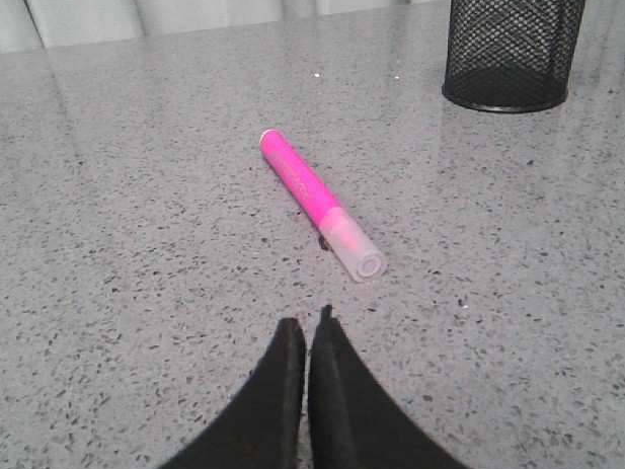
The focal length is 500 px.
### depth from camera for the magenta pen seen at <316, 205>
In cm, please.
Maybe 23.2 cm.

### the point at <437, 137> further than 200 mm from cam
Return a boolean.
True

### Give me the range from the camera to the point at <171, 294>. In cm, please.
About 20.7 cm.

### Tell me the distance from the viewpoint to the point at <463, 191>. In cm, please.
Roughly 25.2 cm from the viewpoint.

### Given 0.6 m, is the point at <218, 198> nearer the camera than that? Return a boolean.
True

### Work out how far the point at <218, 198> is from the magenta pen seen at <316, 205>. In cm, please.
Around 6.3 cm.

